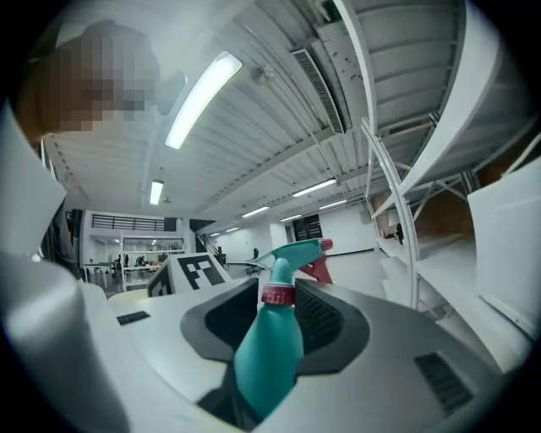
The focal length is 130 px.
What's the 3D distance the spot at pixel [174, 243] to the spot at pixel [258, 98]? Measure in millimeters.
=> approx 4331 millimeters
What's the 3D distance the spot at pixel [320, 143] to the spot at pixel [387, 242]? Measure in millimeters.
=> approx 1736 millimeters
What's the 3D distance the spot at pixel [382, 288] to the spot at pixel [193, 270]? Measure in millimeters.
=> approx 3118 millimeters
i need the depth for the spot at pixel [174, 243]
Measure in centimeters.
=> Approximately 340.2 centimeters.
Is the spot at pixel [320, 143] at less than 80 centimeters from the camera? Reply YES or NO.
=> NO
